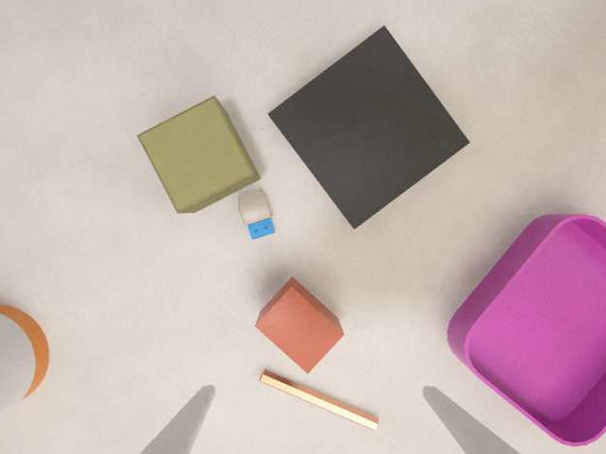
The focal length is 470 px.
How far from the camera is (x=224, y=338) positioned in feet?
0.917

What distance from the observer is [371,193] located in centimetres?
27.1

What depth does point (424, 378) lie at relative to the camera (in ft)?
0.925

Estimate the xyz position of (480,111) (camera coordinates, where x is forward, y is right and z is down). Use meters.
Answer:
(0.276, 0.104, -0.068)

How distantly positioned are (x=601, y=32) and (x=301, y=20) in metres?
0.177

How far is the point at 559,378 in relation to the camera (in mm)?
280

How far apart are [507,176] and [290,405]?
188 mm

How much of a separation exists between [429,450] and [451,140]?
186 mm

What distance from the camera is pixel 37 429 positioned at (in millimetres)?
280

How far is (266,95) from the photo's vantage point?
27.4 centimetres

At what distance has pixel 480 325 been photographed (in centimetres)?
27.8

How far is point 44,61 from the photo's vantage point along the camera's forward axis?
0.272 metres

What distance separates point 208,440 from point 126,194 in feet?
0.509

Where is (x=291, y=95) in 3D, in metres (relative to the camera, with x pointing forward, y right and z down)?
(0.268, -0.007, -0.075)

